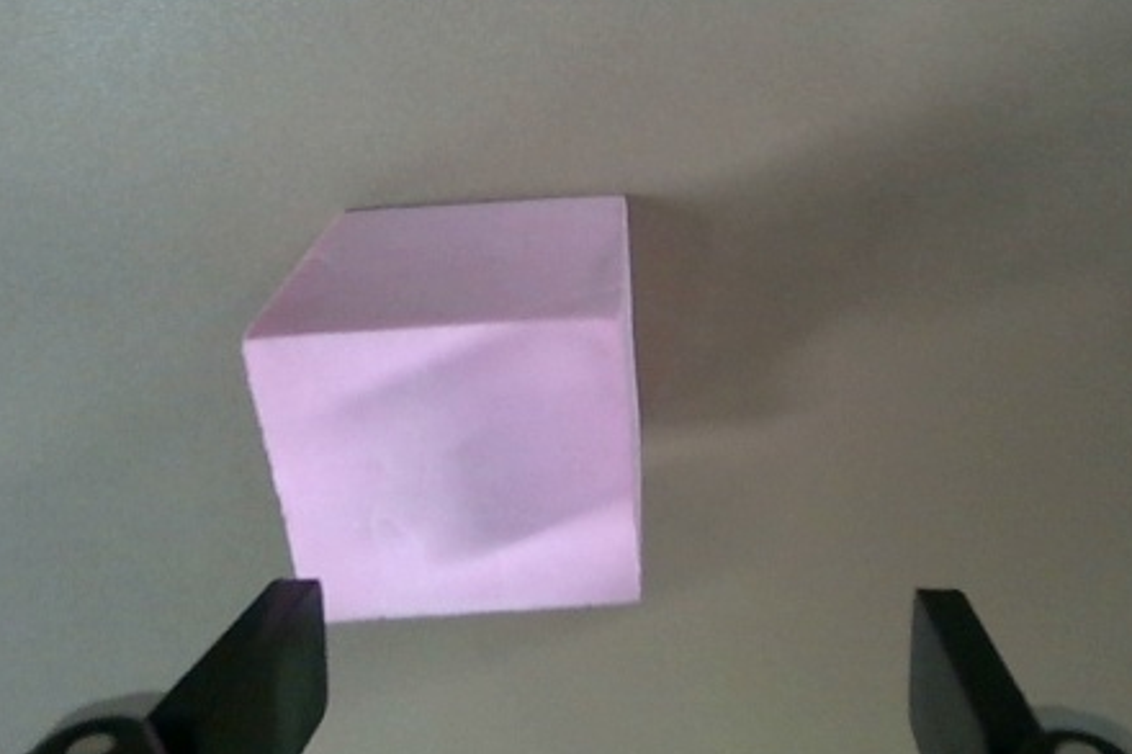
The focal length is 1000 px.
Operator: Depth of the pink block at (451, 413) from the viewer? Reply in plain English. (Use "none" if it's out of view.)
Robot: From where the picture was taken, the pink block at (451, 413) is about 16.3 cm away.
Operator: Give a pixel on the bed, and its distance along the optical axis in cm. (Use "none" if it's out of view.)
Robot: none
